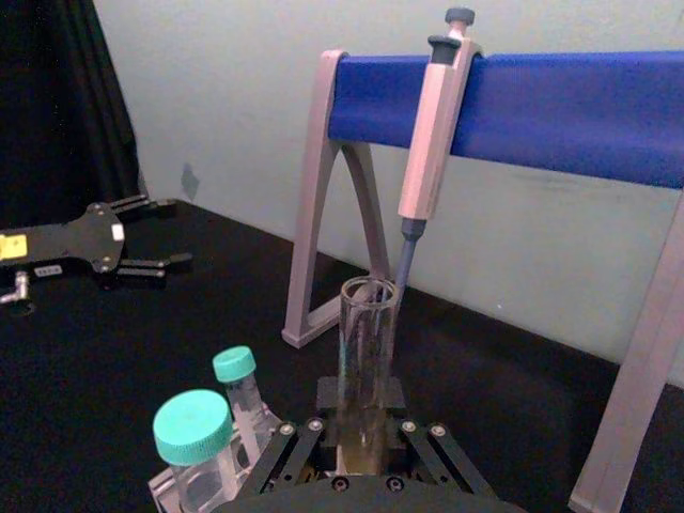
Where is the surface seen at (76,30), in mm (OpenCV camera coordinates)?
(-506, -436, 803)

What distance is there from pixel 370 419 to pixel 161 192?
35.76 inches

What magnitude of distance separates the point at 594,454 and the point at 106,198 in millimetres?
977

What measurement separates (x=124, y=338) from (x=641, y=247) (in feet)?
1.67

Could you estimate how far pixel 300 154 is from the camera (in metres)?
0.59

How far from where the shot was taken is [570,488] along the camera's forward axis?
28.6 centimetres

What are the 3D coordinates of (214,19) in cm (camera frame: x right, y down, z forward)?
(-18.0, -34.2, 60.1)

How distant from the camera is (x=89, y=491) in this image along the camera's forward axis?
29.3 cm

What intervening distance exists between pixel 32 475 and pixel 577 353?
1.554 feet

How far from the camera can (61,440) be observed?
1.098ft

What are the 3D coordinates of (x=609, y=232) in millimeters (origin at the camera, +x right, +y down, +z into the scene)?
(236, -21, 365)

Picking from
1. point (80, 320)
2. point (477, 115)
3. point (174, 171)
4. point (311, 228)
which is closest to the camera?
point (477, 115)

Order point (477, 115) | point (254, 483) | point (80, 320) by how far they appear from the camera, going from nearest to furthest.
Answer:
point (254, 483) → point (477, 115) → point (80, 320)

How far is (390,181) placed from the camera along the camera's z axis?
0.51 meters

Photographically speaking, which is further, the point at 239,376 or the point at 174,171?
the point at 174,171

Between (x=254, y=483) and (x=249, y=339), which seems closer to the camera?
(x=254, y=483)

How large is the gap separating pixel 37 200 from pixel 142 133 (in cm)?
25.7

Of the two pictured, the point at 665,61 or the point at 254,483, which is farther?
the point at 665,61

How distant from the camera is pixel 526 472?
0.977 feet

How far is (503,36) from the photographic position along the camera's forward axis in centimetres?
36.3

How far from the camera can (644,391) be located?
9.27 inches

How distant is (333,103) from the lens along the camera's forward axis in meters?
0.37

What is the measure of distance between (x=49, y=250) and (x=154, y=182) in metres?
0.64
